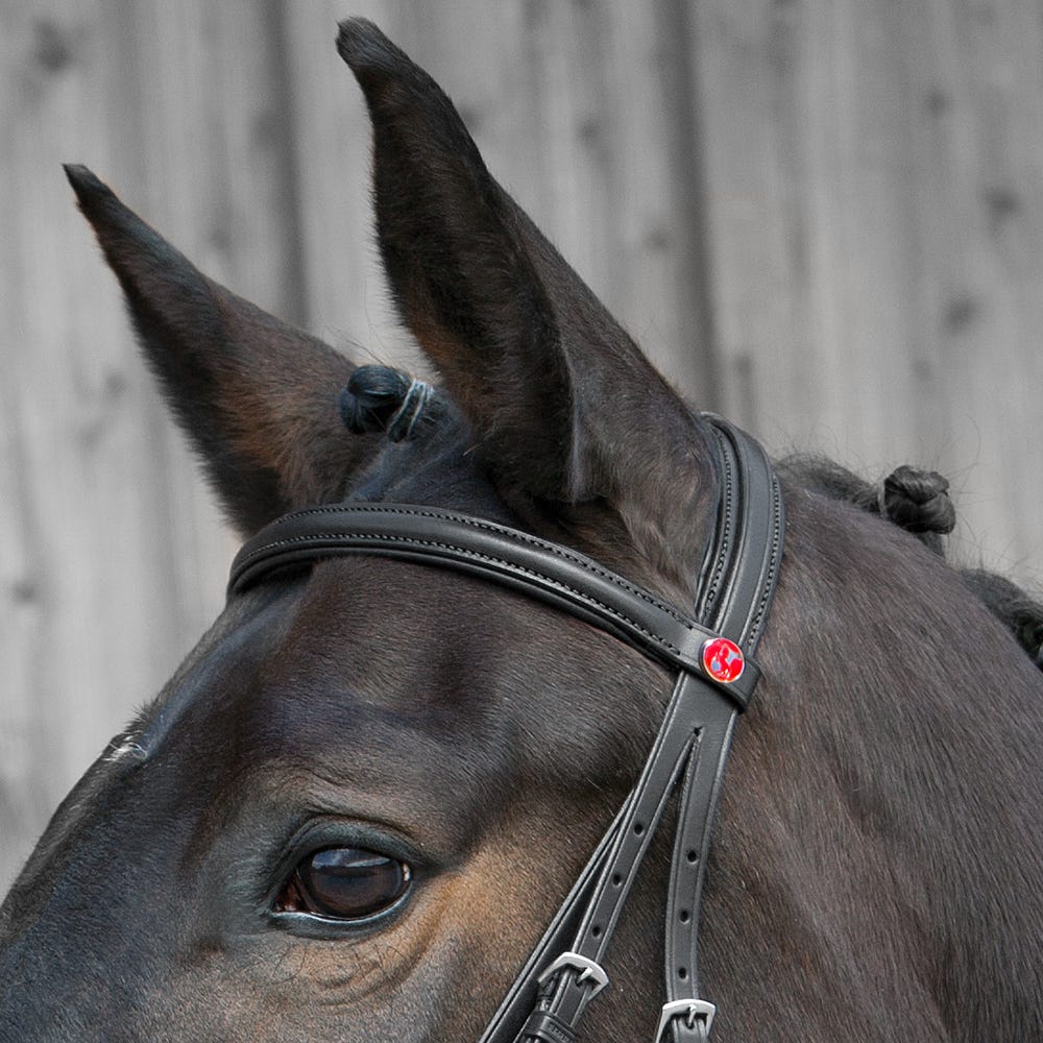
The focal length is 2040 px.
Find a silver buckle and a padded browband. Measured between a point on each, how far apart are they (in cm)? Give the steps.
Silver buckle: at (579, 966), depth: about 68.9 cm
Padded browband: at (495, 565), depth: about 73.4 cm
Gap in the image plane: about 13.7 cm
Depth gap = 73.4 - 68.9 = 4.5 cm
Distance = sqrt(gap in the image plane^2 + depth gap^2) = sqrt(13.7^2 + 4.5^2) = 14.4 cm
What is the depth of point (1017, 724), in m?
0.78
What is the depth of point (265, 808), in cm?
69.2
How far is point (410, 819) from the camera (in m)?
0.69
